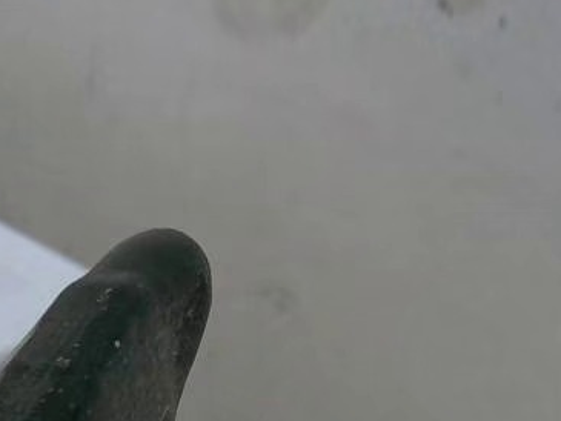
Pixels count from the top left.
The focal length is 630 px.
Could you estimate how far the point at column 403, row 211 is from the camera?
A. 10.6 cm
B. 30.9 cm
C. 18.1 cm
B

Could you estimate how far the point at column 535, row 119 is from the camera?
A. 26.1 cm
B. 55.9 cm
A

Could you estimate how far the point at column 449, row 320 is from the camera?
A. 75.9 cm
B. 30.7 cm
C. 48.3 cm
B

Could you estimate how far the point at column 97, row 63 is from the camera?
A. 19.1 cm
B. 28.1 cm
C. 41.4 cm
C

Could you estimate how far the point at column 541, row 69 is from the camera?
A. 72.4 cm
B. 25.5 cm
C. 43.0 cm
B

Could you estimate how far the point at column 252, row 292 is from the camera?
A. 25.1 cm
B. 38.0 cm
B

